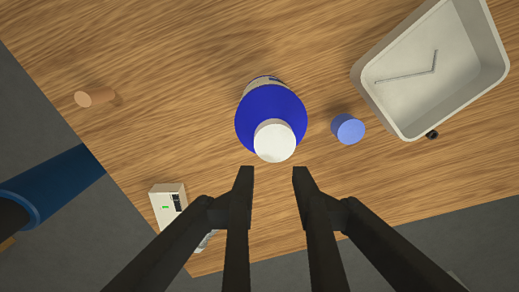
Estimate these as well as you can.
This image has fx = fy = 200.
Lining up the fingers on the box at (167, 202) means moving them 15.6 cm left and 14.6 cm down.
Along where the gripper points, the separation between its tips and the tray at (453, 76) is 17.9 cm.
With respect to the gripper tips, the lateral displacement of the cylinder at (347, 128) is 10.5 cm right.
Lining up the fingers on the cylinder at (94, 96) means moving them 20.6 cm left and 2.2 cm up.
